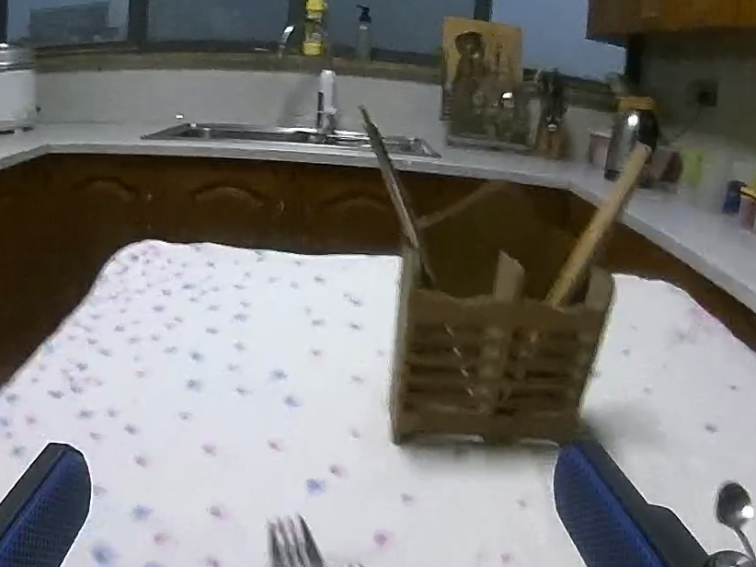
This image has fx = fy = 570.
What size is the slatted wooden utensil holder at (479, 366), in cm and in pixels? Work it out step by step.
Real span ≈ 19.1 cm
Edges: (491, 443), (516, 188)
Span in the image = sqrt((516 - 491)^2 + (443 - 188)^2) = 256 px
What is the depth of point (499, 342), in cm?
37.4
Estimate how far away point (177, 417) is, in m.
0.408
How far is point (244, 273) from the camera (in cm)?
68.6
